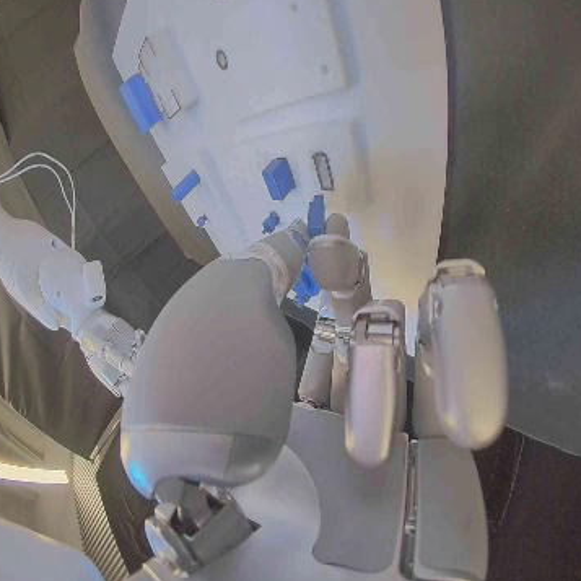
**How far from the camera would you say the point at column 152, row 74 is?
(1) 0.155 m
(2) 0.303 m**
1

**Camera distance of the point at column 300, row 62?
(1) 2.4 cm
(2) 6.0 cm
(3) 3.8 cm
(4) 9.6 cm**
4

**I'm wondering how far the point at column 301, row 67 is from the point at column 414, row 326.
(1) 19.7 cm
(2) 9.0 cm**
1

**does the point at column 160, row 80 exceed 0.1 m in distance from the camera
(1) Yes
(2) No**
1

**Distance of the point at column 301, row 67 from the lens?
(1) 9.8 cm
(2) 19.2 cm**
1

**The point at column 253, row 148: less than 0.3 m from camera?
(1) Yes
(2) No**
1

